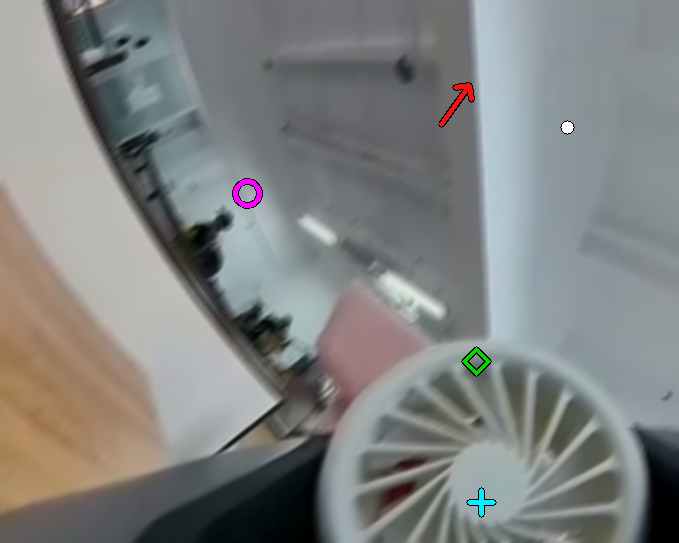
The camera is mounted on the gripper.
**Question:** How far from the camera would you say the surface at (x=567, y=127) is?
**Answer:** Around 1.69 m.

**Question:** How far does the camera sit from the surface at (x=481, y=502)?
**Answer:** Around 0.06 m.

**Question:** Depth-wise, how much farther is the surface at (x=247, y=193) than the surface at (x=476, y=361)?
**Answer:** Around 6.35 m.

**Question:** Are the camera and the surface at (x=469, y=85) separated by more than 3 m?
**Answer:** No.

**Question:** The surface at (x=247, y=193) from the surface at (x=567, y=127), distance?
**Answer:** Around 5.60 m.

